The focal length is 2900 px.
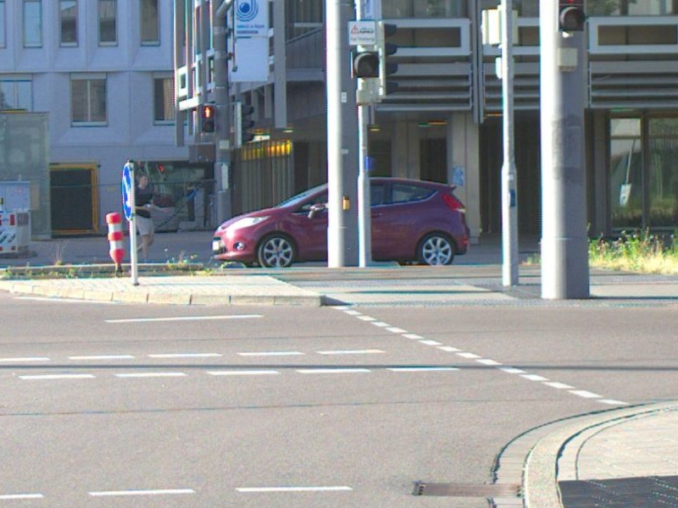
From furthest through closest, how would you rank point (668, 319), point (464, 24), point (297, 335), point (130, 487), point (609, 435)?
point (464, 24), point (668, 319), point (297, 335), point (609, 435), point (130, 487)

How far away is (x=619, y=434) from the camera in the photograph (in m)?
16.4

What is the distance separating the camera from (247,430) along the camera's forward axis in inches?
657

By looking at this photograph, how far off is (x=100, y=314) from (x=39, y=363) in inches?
222

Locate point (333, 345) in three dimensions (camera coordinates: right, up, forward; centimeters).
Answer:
(-5, -75, 2396)

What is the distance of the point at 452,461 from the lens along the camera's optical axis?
14.9m

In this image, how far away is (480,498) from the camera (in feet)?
44.3

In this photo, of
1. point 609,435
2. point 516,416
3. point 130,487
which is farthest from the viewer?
point 516,416

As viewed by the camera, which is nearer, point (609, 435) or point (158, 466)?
point (158, 466)

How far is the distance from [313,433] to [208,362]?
5805 mm

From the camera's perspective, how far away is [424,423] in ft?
56.3

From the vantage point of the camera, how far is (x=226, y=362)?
22.1 metres

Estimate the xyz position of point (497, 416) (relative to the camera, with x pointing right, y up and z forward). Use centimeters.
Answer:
(96, -98, 1769)

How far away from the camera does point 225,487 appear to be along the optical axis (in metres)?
13.7

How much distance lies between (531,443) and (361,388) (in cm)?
381

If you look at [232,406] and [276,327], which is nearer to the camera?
[232,406]

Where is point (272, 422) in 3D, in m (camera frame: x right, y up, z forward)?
(-0.40, -0.99, 17.30)

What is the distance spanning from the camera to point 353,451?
1535cm

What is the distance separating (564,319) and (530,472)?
1205cm

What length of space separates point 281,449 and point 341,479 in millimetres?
1535

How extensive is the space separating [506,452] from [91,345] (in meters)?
9.01

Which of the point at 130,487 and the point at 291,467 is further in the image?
the point at 291,467

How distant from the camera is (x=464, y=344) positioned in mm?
24084
